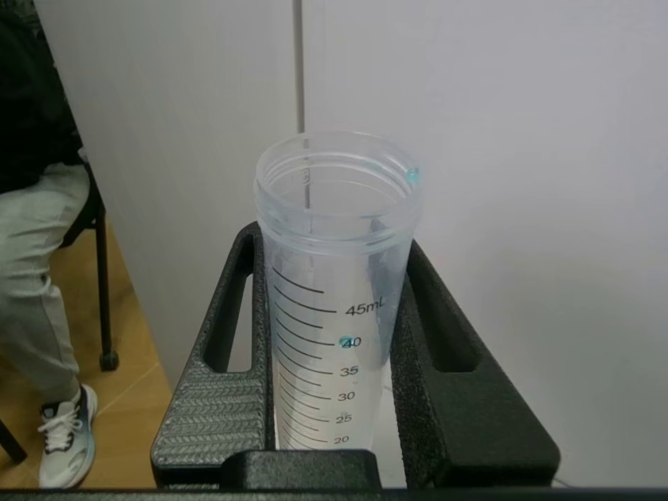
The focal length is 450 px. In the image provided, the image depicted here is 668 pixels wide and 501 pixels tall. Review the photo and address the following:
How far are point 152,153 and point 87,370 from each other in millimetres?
1192

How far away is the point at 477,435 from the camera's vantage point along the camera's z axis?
0.227 ft

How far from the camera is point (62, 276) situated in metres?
1.755

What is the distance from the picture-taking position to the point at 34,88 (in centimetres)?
91.1

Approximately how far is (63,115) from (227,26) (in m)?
0.869

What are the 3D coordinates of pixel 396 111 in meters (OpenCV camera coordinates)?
(0.041, -0.093, 0.305)

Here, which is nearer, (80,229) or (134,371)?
(80,229)

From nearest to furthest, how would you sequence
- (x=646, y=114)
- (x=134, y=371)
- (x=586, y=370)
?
(x=646, y=114), (x=586, y=370), (x=134, y=371)

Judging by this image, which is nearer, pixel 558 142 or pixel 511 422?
pixel 511 422

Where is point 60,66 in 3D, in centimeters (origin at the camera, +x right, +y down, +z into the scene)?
(-36.6, -24.7, 56.0)

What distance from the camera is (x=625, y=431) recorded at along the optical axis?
0.340 meters

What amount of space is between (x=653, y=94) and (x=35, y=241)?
112.6 centimetres

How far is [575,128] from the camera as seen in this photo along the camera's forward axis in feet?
0.823

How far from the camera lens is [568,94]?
24.4 centimetres

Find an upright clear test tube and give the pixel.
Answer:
[327,362]

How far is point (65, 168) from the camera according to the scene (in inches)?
44.31

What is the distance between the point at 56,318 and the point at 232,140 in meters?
0.869

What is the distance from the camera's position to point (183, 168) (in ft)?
1.662
